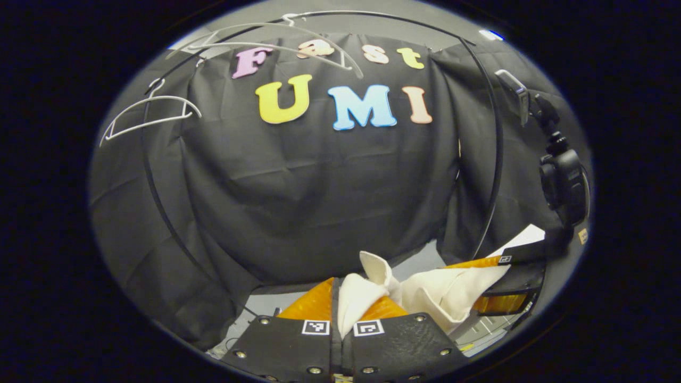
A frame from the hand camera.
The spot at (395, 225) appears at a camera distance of 100.2cm.
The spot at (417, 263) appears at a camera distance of 110.0cm.
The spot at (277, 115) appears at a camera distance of 76.7cm.
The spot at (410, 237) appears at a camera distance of 108.9cm.
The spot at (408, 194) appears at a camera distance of 93.6cm.
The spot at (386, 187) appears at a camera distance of 87.6cm.
